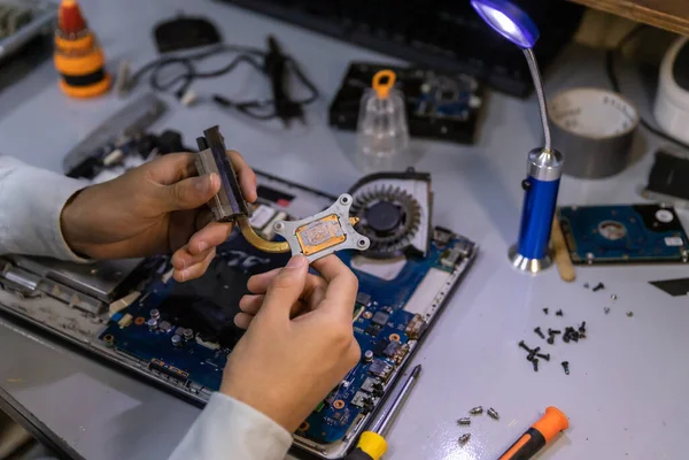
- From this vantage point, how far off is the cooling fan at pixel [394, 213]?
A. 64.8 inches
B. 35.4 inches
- B
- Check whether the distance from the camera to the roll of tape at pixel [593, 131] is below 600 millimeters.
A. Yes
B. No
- B
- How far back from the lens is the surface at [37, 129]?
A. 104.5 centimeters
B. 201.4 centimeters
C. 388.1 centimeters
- A
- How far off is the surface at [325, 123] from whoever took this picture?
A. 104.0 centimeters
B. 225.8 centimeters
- A
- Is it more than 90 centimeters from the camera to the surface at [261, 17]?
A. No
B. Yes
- B
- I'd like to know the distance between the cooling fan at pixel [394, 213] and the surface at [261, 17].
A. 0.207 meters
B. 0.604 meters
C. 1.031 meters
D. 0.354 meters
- D
